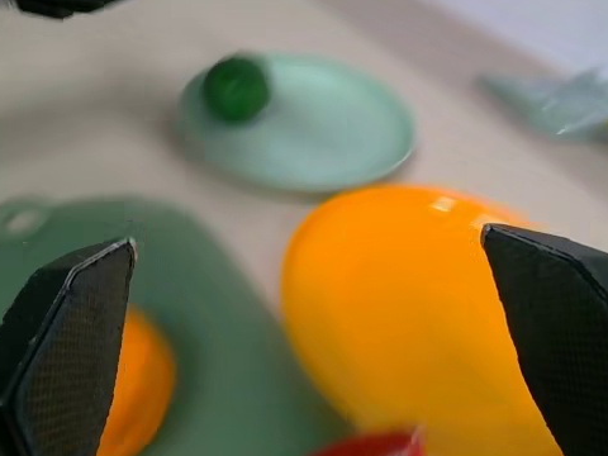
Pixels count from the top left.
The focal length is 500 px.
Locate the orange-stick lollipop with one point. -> The camera can't see the orange-stick lollipop from here.
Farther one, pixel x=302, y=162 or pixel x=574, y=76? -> Pixel x=574, y=76
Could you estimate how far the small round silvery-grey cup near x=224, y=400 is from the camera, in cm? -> I can't tell, because I don't see any small round silvery-grey cup.
